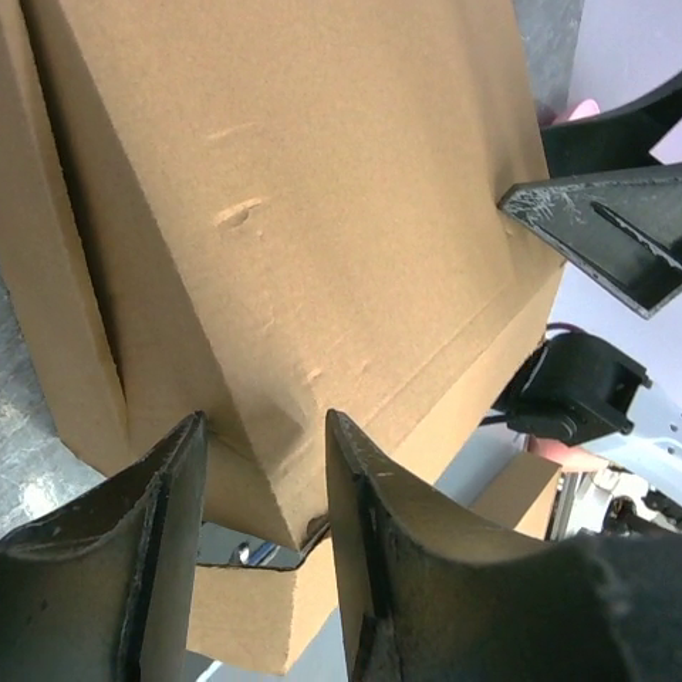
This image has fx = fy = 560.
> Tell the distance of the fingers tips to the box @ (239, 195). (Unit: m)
0.057
